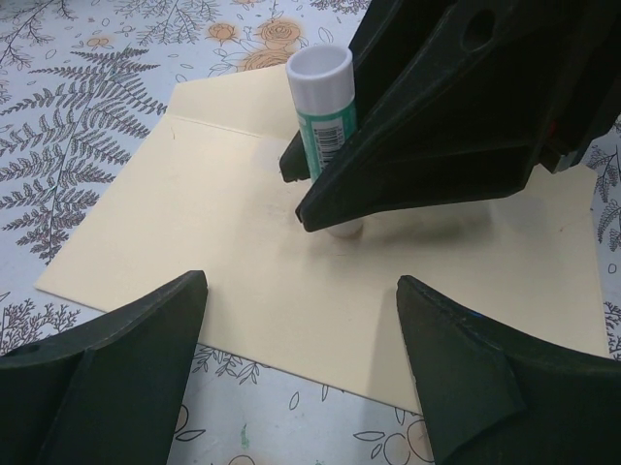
### I'd like to know which is nearer the camera: the envelope at (213, 223) or point (85, 16).
envelope at (213, 223)

### farther from camera: point (554, 447) than point (32, 186)?
no

### Is point (384, 170) or point (396, 247) the nearer one?
point (384, 170)

### What's the depth to point (81, 294) (cm)?
15.3

### camera to point (408, 96) distance pls
[cm]
10.7

### Distance of point (554, 447) relative to the envelope at (213, 223) (cm)?
14.2

### How long would a straight line from point (81, 294) to point (384, 170) be (cm)?
12.8

